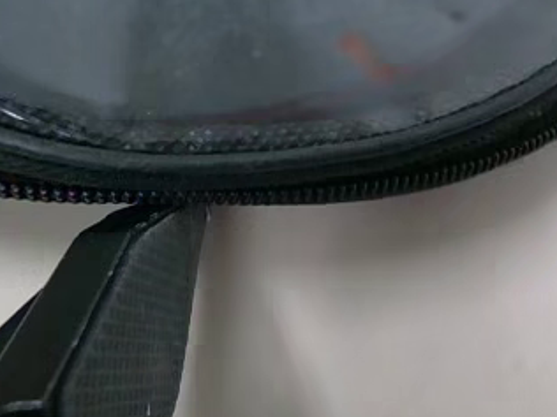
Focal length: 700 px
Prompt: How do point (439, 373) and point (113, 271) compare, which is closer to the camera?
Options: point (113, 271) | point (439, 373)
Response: point (113, 271)

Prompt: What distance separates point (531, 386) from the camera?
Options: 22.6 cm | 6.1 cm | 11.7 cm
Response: 11.7 cm

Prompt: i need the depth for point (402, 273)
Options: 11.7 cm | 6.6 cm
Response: 11.7 cm

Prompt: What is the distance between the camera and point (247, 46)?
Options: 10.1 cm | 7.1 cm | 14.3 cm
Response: 10.1 cm

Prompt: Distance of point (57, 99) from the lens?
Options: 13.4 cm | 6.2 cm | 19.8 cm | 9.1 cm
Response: 9.1 cm

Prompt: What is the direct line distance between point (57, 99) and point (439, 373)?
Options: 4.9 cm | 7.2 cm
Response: 7.2 cm

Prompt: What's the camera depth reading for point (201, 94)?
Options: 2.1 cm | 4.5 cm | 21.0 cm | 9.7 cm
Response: 9.7 cm

